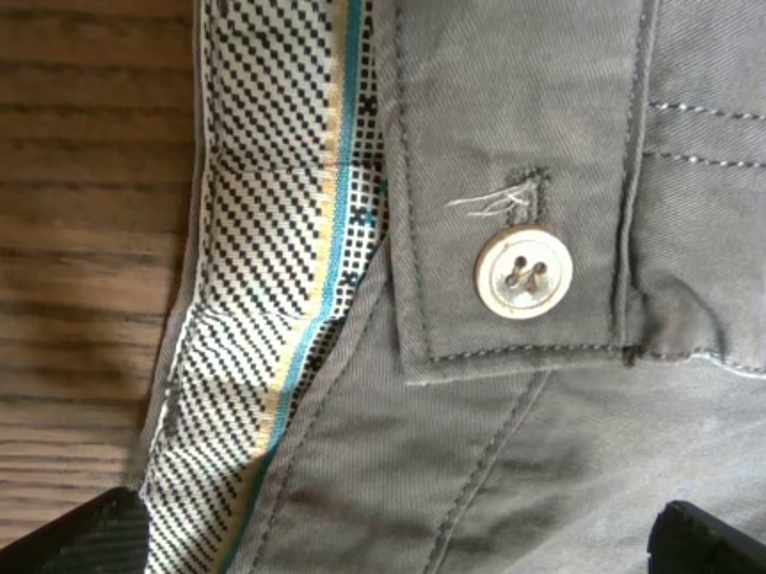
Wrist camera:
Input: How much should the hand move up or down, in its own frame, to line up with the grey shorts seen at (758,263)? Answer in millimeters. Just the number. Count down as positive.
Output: -34
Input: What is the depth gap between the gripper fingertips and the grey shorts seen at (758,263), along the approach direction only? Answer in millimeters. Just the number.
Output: 32
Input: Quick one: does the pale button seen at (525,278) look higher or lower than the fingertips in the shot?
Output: higher
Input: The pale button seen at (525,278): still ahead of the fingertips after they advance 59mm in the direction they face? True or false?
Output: false
